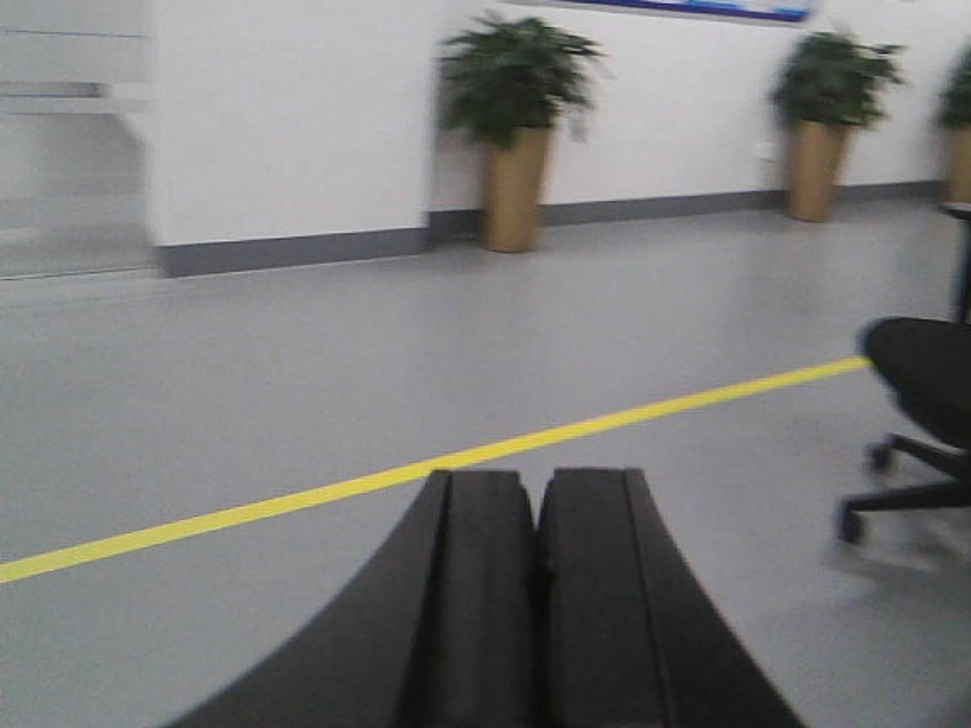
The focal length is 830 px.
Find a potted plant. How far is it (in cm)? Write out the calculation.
Pixel: (512, 73)
Opposite edges: (484, 243), (527, 17)
Size in pixels = √((527 - 484)² + (243 - 17)²) = 230 px
Physical size ≈ 91.6 cm
Distance = focal length · physical size / size in pixels = 830 · 91.6 / 230 = 330.6 cm
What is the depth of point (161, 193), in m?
2.743
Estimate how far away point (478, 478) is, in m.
0.136
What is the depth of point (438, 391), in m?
2.176
